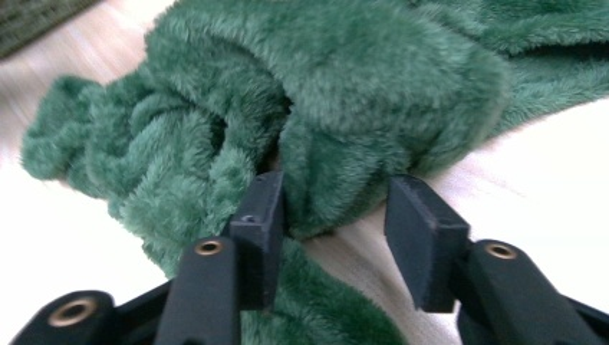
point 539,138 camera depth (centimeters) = 13.3
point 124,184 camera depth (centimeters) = 13.0
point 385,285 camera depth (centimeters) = 11.8
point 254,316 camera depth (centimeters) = 9.1
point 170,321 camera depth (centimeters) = 4.7
